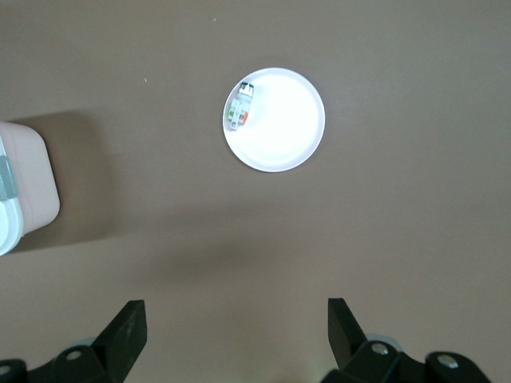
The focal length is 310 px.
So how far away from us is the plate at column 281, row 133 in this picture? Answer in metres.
I'd estimate 0.577 m.
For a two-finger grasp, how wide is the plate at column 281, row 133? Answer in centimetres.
Approximately 18.5 cm.
